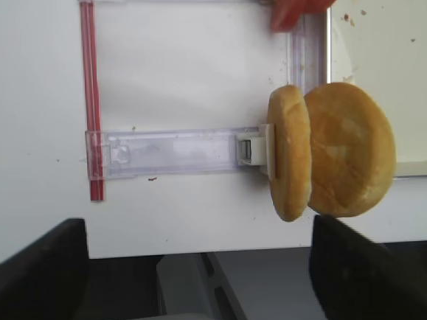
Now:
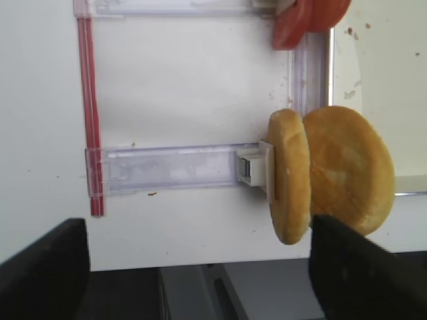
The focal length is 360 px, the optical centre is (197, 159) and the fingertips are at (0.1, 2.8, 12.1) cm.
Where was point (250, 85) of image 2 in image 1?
[249, 70]
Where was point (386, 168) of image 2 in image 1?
[387, 136]
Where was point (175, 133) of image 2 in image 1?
[176, 117]
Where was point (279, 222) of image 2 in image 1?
[279, 200]
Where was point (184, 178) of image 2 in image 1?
[184, 162]
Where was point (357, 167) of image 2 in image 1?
[357, 139]
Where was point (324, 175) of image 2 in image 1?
[325, 152]
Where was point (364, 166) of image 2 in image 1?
[364, 136]
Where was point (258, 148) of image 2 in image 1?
[258, 132]
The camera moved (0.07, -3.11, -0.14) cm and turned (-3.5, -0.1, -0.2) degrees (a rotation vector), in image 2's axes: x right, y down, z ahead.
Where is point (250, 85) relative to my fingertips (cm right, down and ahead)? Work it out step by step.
Match in image 1: (249, 70)
Lens distortion: small
Without the rotation = (249, 70) rotated by (3.5, 0.1, 0.2) degrees = (251, 46)
Disparity in y = 46 − 85 = -39 px
Pixels from centre = 46 − 159 = -113 px
Depth = (focal length × move down − pixels from centre × move ahead) ÷ disparity = (360 × (-3.11) − (-113) × (-0.14)) ÷ (-39) = (-1119.6 − 15.82) ÷ (-39) = -1135.42 ÷ (-39) = 29.1 cm
Right of the camera = (x − centre x) × depth ÷ focal length = (250 − 197) × 29.1 ÷ 360 = 4.3 cm
Down from the camera = (y − centre y) × depth ÷ focal length = (85 − 159) × 29.1 ÷ 360 = -6.0 cm
Offset = (right, down, depth) − fingertips = (4.3, -6.0, 29.1) − (0.1, 2.8, 12.1) = (4.2, -8.8, 17.0) cm
If I closed now, would that point be between the fingertips? no
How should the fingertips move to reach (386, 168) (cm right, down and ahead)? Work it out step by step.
Match in image 1: (387, 136)
Lens distortion: small
Without the rotation = (387, 136) rotated by (3.5, 0.1, 0.2) degrees = (389, 114)
Disparity in y = 114 − 168 = -54 px
Pixels from centre = 114 − 159 = -45 px
Depth = (focal length × move down − pixels from centre × move ahead) ÷ disparity = (360 × (-3.11) − (-45) × (-0.14)) ÷ (-54) = (-1119.6 − 6.3) ÷ (-54) = -1125.9 ÷ (-54) = 20.9 cm
Right of the camera ≈ 10.8 cm
Down from the camera ≈ 0.5 cm
Offset = (right, down, depth) − fingertips = (10.8, 0.5, 20.9) − (0.1, 2.8, 12.1) = (10.7, -2.3, 8.8) cm
If I closed now, would that point be between the fingertips? no
